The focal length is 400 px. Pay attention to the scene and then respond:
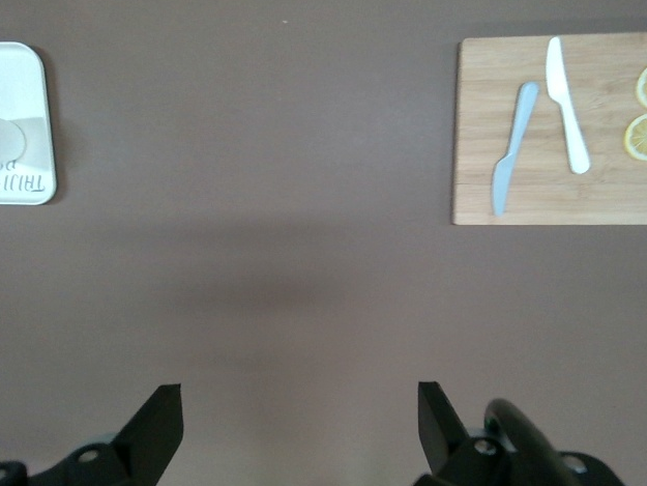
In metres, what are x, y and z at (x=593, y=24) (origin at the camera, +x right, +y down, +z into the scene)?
(0.344, -0.278, 0.503)

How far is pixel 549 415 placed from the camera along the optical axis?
0.598 metres

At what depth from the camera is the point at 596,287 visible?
559 millimetres

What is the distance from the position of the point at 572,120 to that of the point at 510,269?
0.212m

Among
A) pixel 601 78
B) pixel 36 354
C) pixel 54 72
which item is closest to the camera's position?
pixel 601 78

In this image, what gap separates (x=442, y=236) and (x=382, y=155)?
5.55 inches

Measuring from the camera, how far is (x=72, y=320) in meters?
0.624

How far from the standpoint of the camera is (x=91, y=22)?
0.543 m

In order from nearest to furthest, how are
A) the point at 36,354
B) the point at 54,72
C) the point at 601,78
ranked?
the point at 601,78 < the point at 54,72 < the point at 36,354

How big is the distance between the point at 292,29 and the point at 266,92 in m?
0.088

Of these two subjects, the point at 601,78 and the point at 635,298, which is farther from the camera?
the point at 635,298

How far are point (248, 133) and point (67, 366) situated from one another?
1.548 ft

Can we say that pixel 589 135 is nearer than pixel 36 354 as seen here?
Yes

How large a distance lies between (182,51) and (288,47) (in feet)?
0.475

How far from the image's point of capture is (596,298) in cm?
56.2

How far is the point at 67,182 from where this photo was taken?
0.585 m

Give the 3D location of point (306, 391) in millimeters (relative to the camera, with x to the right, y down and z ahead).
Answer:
(-26, 229, 618)

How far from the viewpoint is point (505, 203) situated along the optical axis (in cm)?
53.7

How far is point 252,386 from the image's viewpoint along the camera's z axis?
2.041ft

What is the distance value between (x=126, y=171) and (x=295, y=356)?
368 mm

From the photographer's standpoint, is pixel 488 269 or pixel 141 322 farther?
pixel 141 322

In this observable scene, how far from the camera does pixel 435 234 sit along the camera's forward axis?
563mm

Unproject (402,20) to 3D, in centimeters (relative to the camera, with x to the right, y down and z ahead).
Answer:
(10.2, -29.0, 51.7)
